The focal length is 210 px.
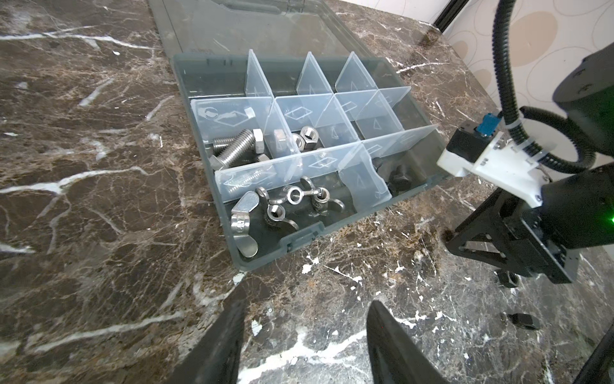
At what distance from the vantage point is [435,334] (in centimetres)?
22.6

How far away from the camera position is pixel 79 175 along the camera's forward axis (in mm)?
177

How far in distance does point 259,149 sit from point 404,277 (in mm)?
207

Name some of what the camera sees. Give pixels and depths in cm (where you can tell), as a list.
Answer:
- clear lid (232, 30)
- organiser box (262, 262): 15.2 cm

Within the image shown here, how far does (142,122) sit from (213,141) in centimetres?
7.4

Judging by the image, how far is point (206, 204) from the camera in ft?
0.663

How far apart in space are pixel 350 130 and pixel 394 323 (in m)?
0.184

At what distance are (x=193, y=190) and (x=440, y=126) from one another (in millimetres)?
427

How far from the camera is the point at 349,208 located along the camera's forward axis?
9.86 inches

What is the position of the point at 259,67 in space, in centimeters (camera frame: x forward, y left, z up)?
(21.6, 4.5, 11.6)

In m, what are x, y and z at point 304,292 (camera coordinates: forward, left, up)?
(0.199, 0.000, -0.088)

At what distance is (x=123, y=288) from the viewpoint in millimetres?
157

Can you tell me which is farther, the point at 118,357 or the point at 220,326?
the point at 118,357

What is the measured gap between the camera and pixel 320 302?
0.200 m

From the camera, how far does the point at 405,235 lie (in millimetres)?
266

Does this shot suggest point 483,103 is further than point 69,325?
Yes

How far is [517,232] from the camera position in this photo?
19.5 cm

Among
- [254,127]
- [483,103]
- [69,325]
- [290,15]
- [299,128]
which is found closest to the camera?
[69,325]
